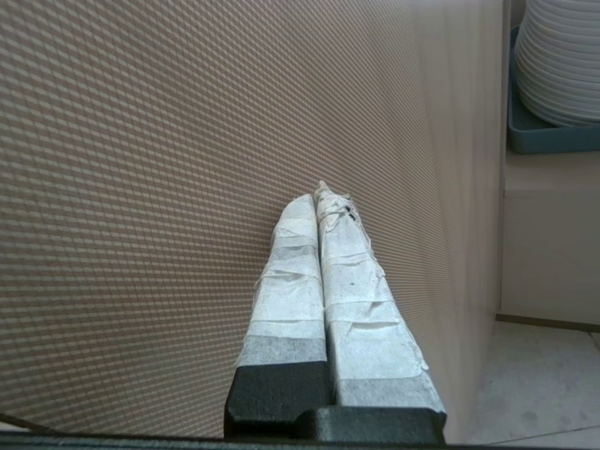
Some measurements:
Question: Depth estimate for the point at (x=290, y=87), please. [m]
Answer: 0.152 m

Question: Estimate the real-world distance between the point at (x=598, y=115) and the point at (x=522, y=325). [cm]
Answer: 49.0 cm

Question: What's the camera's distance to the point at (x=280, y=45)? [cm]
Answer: 14.3 cm

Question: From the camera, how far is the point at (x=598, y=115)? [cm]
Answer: 51.3 cm

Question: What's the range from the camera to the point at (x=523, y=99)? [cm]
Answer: 58.8 cm

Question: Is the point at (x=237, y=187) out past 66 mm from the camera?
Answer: Yes

